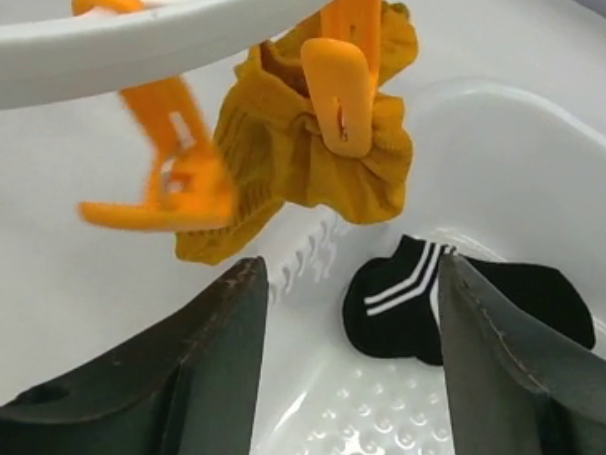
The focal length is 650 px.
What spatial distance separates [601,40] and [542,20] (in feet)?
0.242

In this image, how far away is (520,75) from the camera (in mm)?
661

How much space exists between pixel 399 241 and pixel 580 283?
149 mm

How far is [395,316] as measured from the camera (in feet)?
1.553

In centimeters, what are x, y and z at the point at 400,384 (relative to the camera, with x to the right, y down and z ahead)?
(6.9, 11.0, 45.9)

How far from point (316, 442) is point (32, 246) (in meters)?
0.241

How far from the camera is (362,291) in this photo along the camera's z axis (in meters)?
0.474

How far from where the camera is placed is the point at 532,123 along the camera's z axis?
434 millimetres

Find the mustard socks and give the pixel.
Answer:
(304,140)

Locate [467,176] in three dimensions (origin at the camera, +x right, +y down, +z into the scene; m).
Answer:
(0.123, -0.038, 0.478)

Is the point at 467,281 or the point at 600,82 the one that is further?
the point at 600,82

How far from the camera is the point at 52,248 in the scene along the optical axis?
475 millimetres

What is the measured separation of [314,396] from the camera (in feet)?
1.464

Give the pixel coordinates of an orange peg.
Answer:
(341, 73)

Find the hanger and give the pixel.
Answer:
(5, 65)

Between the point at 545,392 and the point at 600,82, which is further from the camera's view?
the point at 600,82

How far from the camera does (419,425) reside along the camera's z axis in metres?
0.445

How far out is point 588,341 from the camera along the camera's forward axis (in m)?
0.492

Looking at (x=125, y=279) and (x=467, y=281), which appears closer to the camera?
(x=467, y=281)

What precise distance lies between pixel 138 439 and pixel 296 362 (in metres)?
0.390
